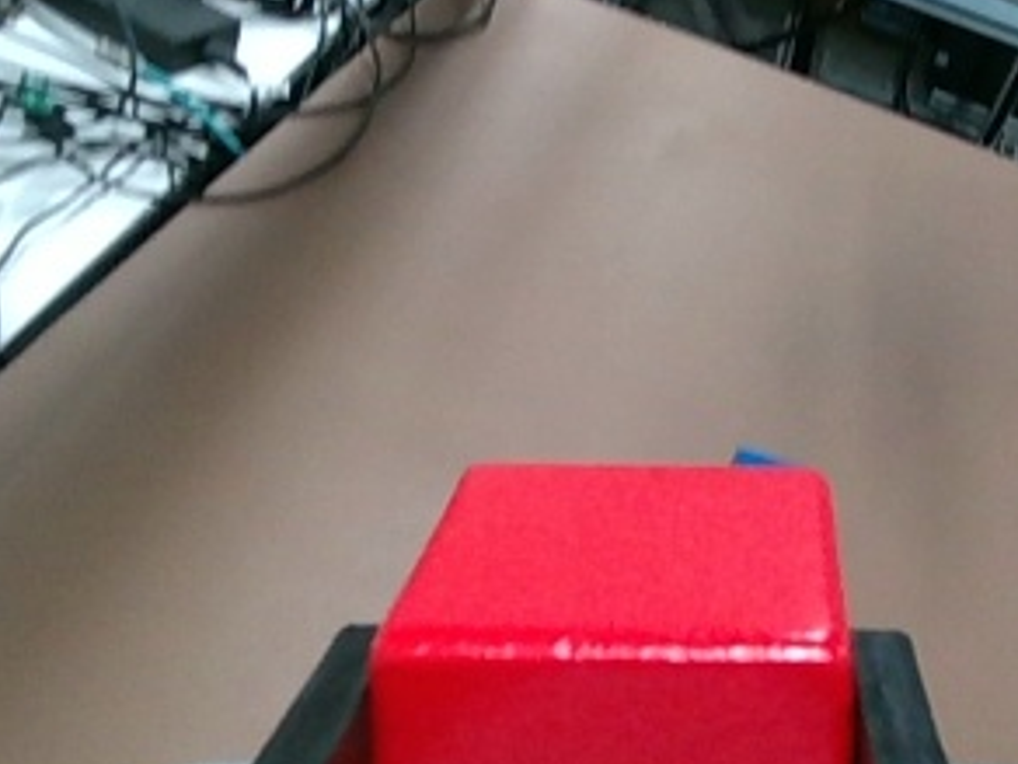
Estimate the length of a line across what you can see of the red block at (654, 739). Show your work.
Physical span: about 4.9 cm
Endpoints: (378, 739), (848, 739)
Span in the image = 848 - 378 = 470 px
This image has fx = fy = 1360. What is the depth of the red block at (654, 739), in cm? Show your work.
Depth = focal length * physical span / span in the image = 1360 * 4.9 / 470 = 14.2 cm
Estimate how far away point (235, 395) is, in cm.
81.3
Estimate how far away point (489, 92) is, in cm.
126.9
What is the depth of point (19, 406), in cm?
75.1
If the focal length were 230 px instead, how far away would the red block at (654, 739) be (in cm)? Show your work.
Depth = focal length * physical span / span in the image = 230 * 4.9 / 470 = 2.4 cm
